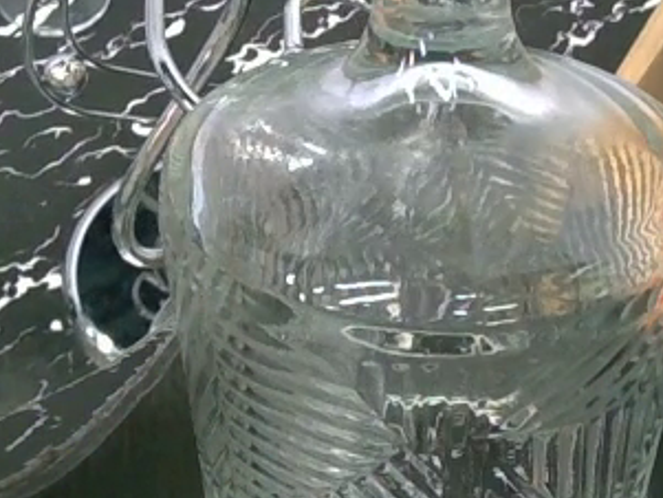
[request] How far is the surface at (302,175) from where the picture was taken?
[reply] 9.1cm
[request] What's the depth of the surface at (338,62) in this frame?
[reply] 10.3cm
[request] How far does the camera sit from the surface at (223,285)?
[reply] 8.9cm
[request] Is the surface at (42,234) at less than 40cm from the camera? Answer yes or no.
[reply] no
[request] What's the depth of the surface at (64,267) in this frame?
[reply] 51.1cm
